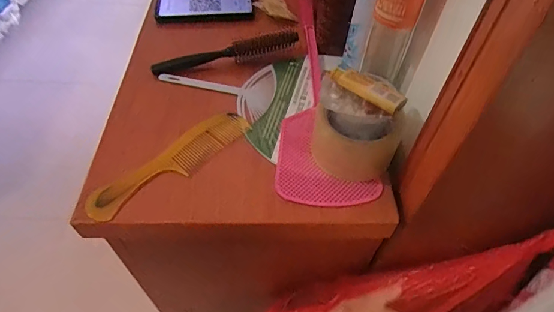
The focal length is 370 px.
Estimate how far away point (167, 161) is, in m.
0.425
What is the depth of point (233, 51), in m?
0.526
